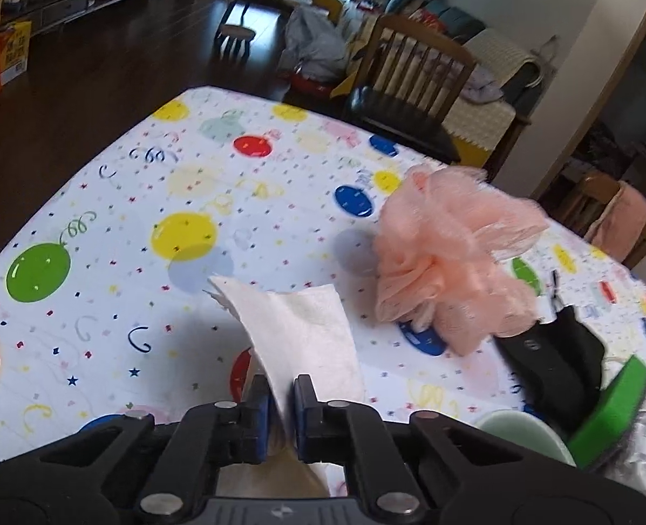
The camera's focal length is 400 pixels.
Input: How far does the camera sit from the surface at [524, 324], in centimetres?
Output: 24.5 centimetres
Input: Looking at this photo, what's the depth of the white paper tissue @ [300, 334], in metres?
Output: 0.148 metres
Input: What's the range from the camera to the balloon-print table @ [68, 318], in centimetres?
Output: 19.6 centimetres
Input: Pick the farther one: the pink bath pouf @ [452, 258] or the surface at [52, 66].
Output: the surface at [52, 66]
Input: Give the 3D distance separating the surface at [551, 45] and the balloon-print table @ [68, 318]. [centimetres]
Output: 241.1 centimetres
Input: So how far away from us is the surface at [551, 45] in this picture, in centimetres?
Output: 171.4 centimetres
